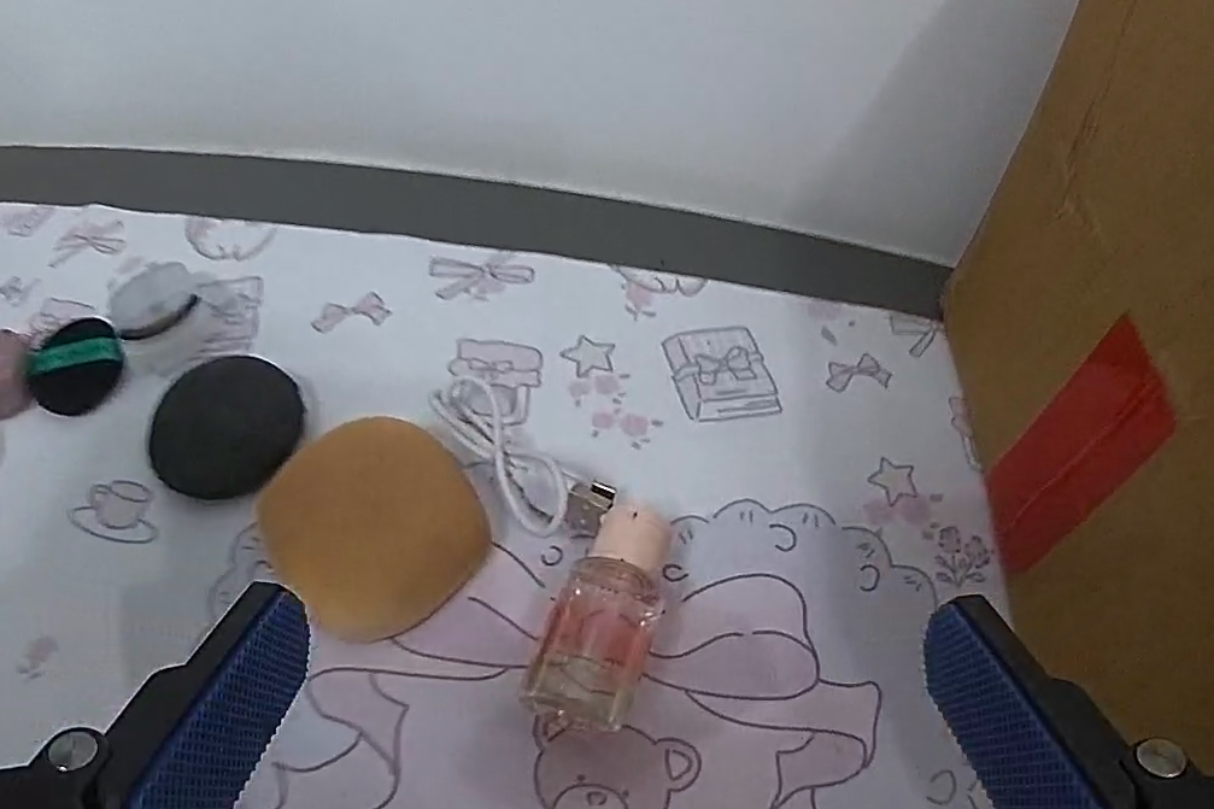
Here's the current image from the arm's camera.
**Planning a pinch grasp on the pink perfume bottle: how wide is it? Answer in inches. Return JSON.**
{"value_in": 1.1}

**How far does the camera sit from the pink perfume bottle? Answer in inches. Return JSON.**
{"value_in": 7.1}

